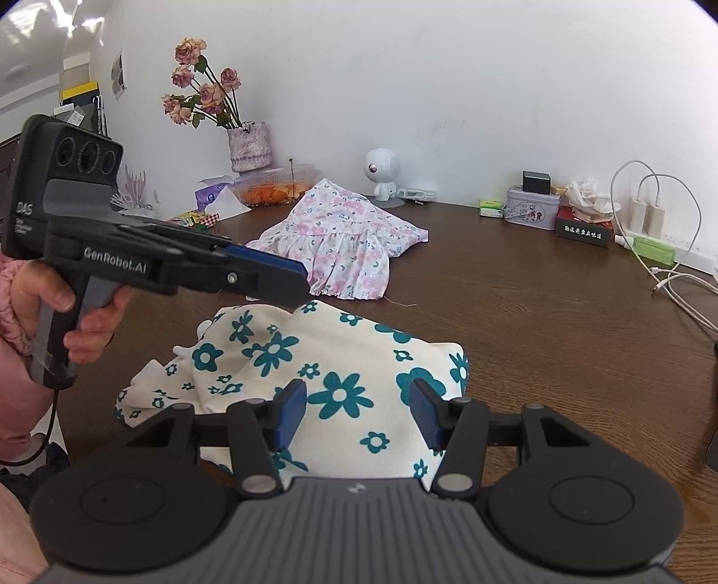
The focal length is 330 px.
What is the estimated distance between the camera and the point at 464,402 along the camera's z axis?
3.76 inches

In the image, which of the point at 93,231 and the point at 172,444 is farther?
the point at 93,231

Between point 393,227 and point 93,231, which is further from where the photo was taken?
point 393,227

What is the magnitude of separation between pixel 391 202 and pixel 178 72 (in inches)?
29.36

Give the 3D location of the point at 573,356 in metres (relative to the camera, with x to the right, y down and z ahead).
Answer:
(0.201, 0.048, 0.265)

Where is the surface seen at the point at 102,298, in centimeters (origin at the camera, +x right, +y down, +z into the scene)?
(-15.9, -0.4, 16.4)

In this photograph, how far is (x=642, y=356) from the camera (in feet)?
0.799

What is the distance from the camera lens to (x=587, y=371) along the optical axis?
246mm

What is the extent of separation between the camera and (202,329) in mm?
333

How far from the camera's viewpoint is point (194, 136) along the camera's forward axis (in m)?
1.284

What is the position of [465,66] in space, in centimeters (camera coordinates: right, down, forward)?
(22.0, -49.3, 53.9)

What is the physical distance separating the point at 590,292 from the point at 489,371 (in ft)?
0.704

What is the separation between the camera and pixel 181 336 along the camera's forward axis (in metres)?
0.363

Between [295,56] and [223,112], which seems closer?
[295,56]

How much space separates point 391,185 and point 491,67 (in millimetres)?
353

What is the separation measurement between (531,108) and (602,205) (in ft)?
0.772

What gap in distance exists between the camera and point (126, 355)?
340 mm

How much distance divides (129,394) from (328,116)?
0.821 metres

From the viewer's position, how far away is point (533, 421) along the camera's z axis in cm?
7.7

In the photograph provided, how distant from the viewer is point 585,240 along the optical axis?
47.8 centimetres

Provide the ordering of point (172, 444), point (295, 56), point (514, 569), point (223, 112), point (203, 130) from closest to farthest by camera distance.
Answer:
point (514, 569) < point (172, 444) < point (295, 56) < point (223, 112) < point (203, 130)

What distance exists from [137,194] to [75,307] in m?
2.581

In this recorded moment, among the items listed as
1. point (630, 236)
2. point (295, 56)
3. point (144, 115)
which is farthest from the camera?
point (144, 115)
